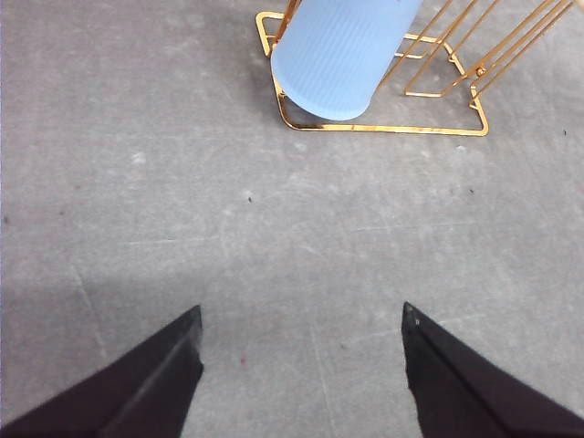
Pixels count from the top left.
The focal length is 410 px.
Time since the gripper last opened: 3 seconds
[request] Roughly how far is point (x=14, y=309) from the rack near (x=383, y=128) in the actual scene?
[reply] 311 mm
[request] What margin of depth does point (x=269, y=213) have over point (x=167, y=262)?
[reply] 42 mm
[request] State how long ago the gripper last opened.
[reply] 3 seconds ago
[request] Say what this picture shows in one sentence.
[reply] A gold wire rack with a light blue rounded object in it stands on a worn grey surface, with two dark gripper fingers at the bottom of the view.
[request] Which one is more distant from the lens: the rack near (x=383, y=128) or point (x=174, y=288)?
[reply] the rack near (x=383, y=128)
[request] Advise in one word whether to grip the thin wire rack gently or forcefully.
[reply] Gently
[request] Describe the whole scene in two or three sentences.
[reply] A scuffed grey surface fills most of the view. At the top, a gold-coloured wire rack holds a smooth light blue item, both partly cut off by the edge of the photo. Two blurry dark gripper fingers reach in from the bottom corners, with nothing between them.
